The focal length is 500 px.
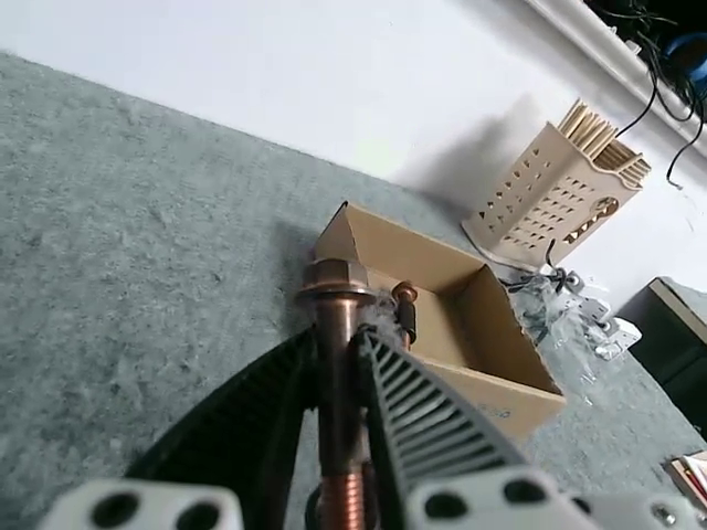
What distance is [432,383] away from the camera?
0.094 metres

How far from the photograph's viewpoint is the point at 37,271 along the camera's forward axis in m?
0.242

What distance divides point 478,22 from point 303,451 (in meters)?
0.451

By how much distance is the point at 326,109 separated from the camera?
0.505m

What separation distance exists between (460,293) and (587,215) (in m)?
0.269

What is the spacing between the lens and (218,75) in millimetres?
438

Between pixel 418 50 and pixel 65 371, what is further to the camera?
pixel 418 50

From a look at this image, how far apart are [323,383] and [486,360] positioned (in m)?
0.322

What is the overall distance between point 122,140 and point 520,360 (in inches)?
13.28

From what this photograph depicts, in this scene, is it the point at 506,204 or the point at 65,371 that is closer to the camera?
the point at 65,371

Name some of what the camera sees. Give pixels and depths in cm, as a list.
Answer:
- bolt [331, 299]: 11.2 cm

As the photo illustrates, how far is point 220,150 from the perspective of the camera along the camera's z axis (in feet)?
1.414

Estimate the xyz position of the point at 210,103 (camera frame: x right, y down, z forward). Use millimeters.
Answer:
(-130, -147, 452)

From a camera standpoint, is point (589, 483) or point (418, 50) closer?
point (589, 483)

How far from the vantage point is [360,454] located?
110 mm

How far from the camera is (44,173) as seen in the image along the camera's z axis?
0.294m

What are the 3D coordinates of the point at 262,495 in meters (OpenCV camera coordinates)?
(-0.014, 0.036, 0.079)

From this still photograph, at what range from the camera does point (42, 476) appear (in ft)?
0.593
